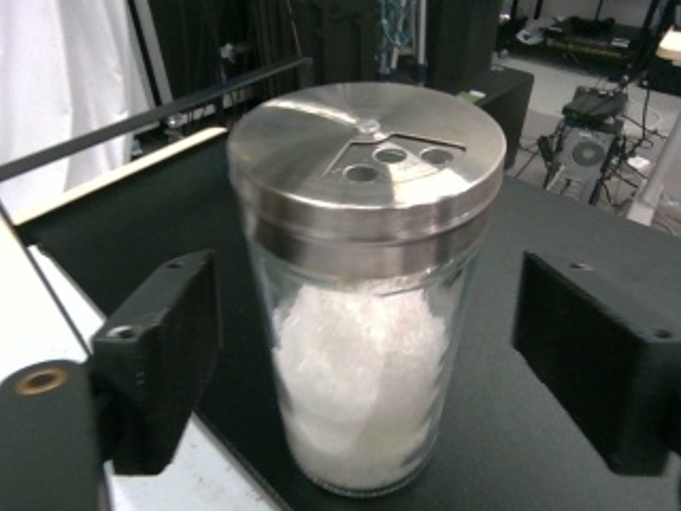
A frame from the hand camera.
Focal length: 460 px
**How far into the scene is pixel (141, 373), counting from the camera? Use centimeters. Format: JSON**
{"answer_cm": 7}

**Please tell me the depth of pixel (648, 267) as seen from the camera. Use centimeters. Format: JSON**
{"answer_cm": 20}

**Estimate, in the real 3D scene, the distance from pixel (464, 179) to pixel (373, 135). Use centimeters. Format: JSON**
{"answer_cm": 2}

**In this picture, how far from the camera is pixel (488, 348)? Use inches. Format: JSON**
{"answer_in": 7}

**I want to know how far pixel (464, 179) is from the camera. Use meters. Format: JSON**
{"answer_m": 0.07}

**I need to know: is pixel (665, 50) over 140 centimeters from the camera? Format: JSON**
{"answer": false}

